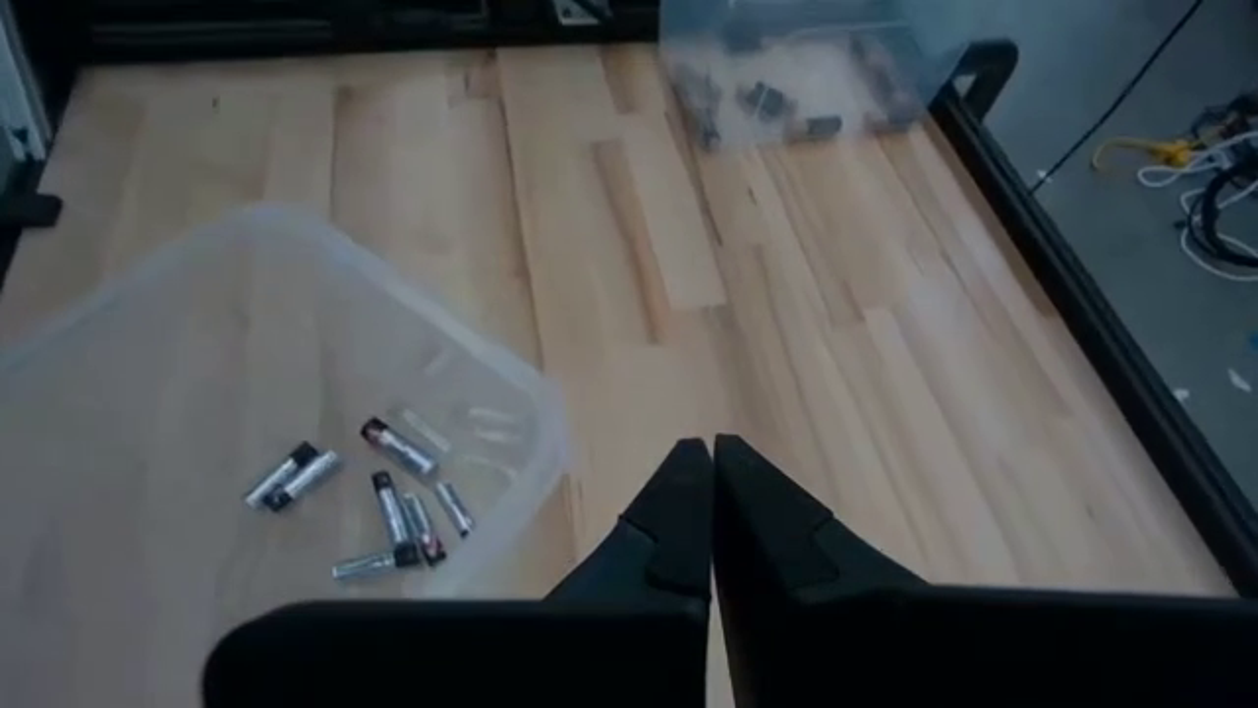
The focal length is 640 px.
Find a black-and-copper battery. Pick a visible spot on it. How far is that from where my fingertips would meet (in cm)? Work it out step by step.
Where the fingertips would meet: at (696, 466), depth ≈ 10.9 cm
Black-and-copper battery: at (421, 530), depth ≈ 35.2 cm
Ahead = object depth - fingertip depth = 35.2 - 10.9 = 24.3 cm
Right of the fingertips ≈ -12.8 cm
Down from the fingertips ≈ 7.7 cm
Distance = sqrt(ahead^2 + right^2 + down^2) = sqrt(24.3^2 + (-12.8)^2 + 7.7^2) = 28.5 cm
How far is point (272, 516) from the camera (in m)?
0.35
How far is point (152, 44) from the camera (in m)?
0.52
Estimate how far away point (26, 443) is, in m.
0.36
